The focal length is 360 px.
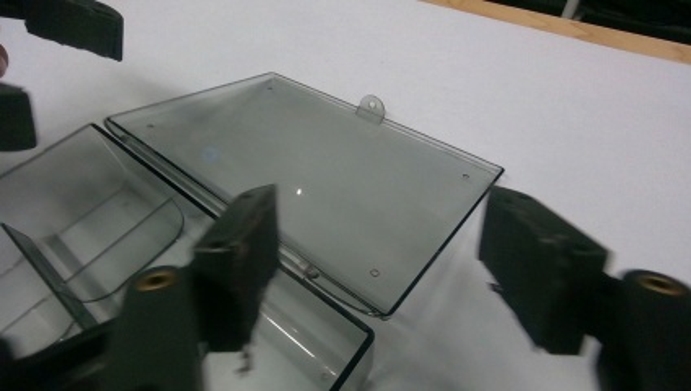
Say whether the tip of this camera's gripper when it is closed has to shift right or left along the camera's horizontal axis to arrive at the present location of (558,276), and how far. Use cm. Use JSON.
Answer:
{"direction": "right", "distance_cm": 3.2}

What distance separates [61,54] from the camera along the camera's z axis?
0.33 meters

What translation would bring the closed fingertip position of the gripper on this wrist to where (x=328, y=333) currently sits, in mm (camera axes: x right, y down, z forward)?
(-16, 53, 40)

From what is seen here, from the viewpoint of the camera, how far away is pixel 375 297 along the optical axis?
0.531ft

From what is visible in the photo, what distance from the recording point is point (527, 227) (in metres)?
0.08

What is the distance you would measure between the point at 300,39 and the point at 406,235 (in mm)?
216

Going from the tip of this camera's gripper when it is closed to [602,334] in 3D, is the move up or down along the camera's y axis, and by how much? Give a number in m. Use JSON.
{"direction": "down", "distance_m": 0.019}

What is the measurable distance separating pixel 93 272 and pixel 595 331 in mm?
207

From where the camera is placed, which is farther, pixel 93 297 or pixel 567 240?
pixel 93 297

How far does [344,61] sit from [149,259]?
0.20 m

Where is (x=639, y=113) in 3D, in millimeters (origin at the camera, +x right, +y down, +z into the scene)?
(186, -52, 222)

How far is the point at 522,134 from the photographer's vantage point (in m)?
0.22

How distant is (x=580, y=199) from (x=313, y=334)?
15.4 centimetres

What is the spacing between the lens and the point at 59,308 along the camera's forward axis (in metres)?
0.17

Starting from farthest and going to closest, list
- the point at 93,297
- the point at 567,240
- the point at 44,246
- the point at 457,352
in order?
the point at 44,246 > the point at 93,297 > the point at 457,352 > the point at 567,240

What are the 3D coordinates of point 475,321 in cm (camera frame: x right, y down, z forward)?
(5.6, 5.4, 15.2)

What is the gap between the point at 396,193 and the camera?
0.649 ft

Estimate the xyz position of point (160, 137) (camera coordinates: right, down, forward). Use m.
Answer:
(-0.127, -0.040, 0.243)

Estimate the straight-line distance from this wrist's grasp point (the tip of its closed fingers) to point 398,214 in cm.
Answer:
7.9

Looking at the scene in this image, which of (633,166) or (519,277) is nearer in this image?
(519,277)

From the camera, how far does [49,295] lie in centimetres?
17.2

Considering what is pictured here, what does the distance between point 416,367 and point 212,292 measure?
104mm

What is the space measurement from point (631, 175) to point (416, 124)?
0.12 metres

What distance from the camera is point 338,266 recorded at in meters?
0.17

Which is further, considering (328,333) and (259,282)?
(328,333)

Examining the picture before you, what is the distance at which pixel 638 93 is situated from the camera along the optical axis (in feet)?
0.77

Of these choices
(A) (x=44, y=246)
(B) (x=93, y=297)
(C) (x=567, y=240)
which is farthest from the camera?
(A) (x=44, y=246)
